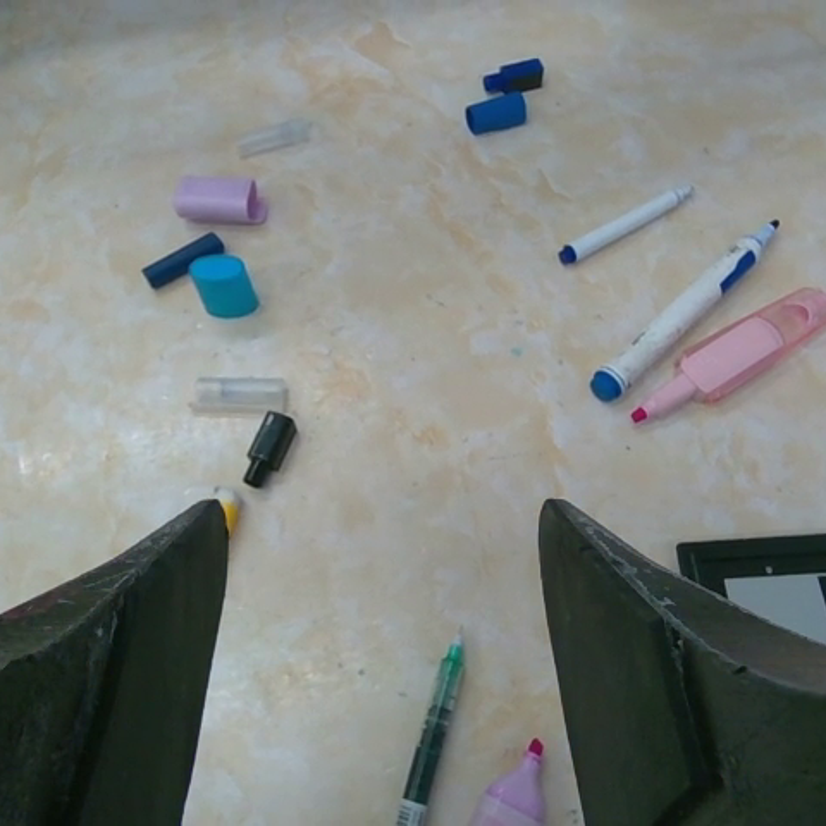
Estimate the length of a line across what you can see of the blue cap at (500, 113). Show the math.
True size: about 3.5 cm
Edge pixels: (466, 123), (526, 106)
Size in the image = sqrt((526 - 466)^2 + (123 - 106)^2) = 62 px
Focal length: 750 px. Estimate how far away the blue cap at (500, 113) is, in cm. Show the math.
Distance from the camera = focal length * true size / size in the image = 750 * 3.5 / 62 = 42.3 cm
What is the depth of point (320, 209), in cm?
39.4
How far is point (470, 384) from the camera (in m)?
0.346
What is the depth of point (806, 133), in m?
0.409
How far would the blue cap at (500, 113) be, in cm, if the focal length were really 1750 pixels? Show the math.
Distance from the camera = focal length * true size / size in the image = 1750 * 3.5 / 62 = 98.8 cm
